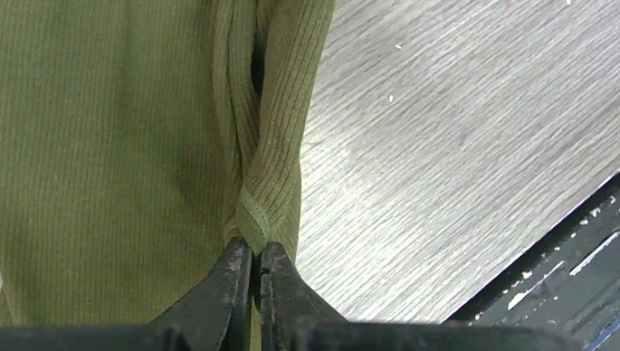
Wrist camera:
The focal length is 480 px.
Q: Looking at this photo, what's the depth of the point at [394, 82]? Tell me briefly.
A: I'd say 22.7 cm.
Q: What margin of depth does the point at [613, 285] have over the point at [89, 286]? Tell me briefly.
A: My estimate is 10.5 cm.
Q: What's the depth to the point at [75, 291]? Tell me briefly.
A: The camera is 17.2 cm from the point at [75, 291].
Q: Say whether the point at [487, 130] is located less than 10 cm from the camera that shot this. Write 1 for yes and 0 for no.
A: 0
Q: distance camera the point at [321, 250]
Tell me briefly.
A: Its depth is about 21.9 cm.
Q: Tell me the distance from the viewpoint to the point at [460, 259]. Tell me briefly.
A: About 24.4 cm.
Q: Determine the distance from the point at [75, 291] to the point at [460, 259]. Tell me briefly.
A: roughly 17.7 cm
